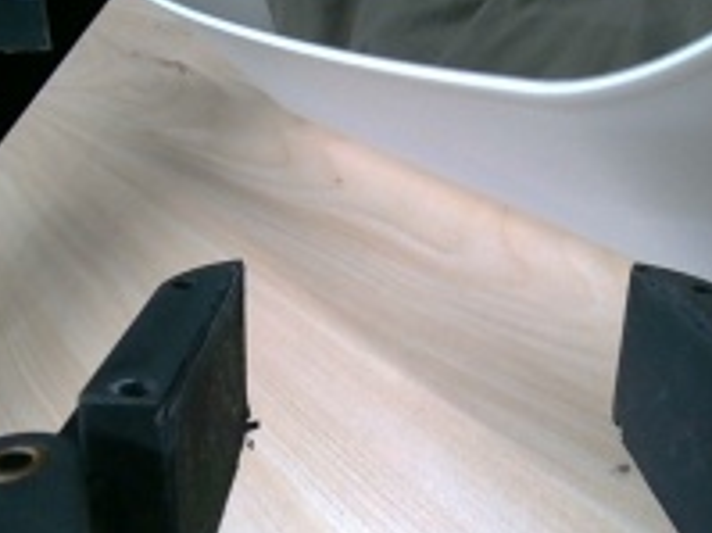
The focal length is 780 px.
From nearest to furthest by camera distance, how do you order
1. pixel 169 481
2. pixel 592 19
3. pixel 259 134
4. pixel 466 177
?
pixel 169 481 < pixel 592 19 < pixel 466 177 < pixel 259 134

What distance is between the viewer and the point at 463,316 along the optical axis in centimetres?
24.2

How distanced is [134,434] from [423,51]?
0.187 m

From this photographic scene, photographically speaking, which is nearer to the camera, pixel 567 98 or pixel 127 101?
pixel 567 98

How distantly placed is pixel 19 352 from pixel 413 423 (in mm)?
266

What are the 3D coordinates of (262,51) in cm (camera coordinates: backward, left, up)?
(-21.9, 2.6, 6.1)

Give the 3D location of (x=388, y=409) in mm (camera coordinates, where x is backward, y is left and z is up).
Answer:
(-242, -10, -44)

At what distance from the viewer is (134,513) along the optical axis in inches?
2.74

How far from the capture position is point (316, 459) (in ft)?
0.818

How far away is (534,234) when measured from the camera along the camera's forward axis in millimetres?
240

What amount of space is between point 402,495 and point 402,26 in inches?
5.56

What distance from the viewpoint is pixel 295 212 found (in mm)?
322

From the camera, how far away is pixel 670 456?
0.296 feet

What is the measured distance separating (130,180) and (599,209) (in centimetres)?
31.1

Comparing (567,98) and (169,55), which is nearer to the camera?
(567,98)

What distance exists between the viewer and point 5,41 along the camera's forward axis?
0.320 metres

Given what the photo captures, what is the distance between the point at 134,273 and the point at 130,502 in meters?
0.322

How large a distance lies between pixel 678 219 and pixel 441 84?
0.058 metres

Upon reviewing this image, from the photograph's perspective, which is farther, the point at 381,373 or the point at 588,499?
the point at 381,373

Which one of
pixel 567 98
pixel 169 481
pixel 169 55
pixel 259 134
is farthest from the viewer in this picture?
pixel 169 55

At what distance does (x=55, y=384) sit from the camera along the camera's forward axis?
372 mm

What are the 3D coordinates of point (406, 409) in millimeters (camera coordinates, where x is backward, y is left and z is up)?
(-238, -15, -44)

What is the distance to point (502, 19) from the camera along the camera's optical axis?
20.7 cm
